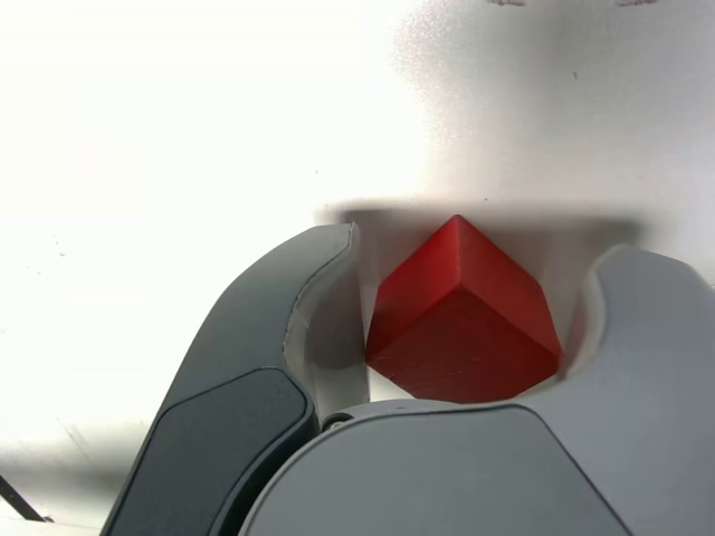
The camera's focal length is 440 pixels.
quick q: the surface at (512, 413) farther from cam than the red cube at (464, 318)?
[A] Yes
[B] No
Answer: [B] No
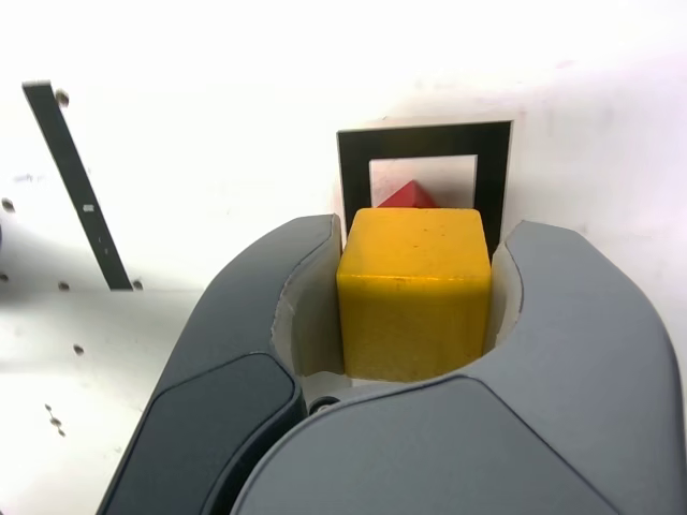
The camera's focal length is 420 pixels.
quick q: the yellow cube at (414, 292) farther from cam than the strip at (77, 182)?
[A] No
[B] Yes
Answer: [A] No
